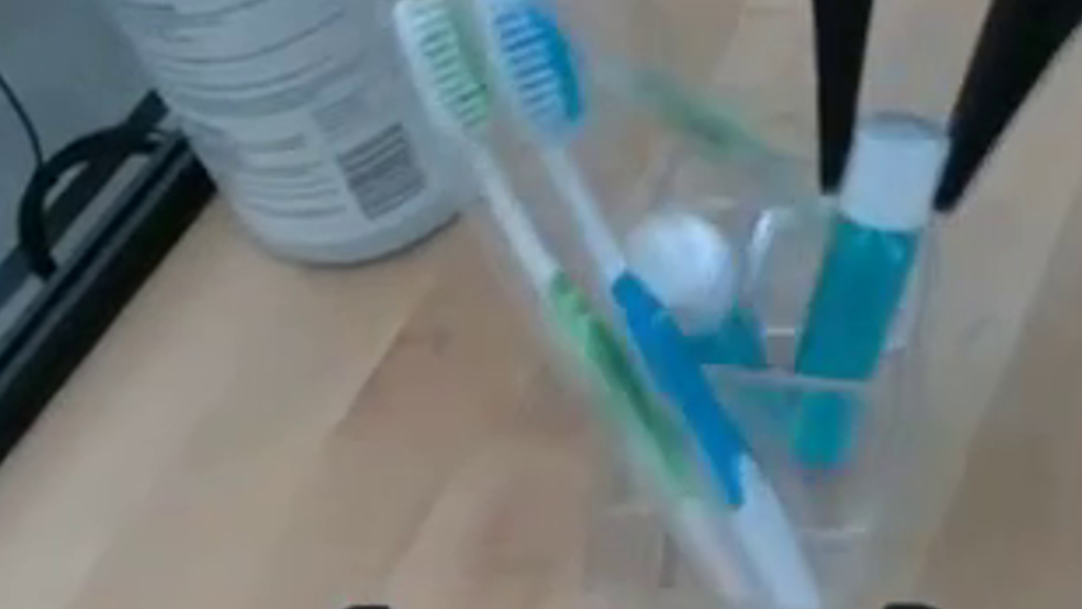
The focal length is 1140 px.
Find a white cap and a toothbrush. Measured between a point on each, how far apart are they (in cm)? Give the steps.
White cap: at (901, 152), depth ≈ 24.8 cm
Toothbrush: at (533, 54), depth ≈ 22.8 cm
Gap in the image plane ≈ 8.2 cm
Depth gap = 24.8 - 22.8 = 2.0 cm
Distance = √(gap in the image plane² + depth gap²) = √(8.2² + 2.0²) = 8.4 cm
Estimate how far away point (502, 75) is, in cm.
23.0
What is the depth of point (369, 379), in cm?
38.5
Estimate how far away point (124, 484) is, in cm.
38.7
